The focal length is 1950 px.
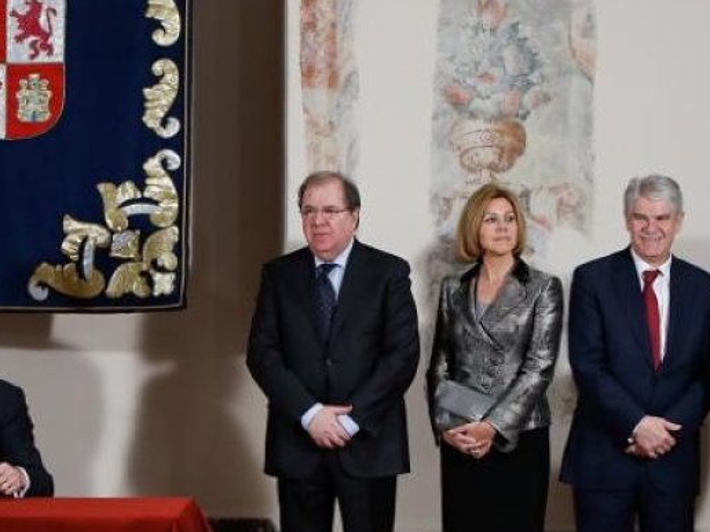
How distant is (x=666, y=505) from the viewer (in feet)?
22.3

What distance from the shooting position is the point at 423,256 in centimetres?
773

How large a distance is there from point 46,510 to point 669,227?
2.51m

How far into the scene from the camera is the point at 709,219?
7.86 meters

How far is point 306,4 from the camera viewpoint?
7.73 metres

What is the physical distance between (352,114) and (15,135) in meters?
1.36

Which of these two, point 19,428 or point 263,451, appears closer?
point 19,428

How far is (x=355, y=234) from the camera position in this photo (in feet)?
24.7

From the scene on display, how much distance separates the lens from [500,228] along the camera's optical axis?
22.5 feet

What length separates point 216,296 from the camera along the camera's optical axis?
830cm

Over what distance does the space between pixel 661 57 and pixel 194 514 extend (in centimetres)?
319

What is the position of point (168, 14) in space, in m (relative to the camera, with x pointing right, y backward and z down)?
(-0.75, -7.80, -1.01)

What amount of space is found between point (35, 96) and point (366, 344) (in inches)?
75.8

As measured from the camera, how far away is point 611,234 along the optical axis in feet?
25.6

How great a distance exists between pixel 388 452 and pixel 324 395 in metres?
0.30

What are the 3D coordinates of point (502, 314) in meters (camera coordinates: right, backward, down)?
(0.51, -6.84, 0.17)

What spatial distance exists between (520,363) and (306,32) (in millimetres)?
1727

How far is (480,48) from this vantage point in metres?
7.77

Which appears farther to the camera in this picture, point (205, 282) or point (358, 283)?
point (205, 282)

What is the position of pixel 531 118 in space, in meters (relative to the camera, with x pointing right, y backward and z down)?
(0.70, -7.76, -0.58)

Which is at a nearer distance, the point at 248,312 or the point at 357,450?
the point at 357,450
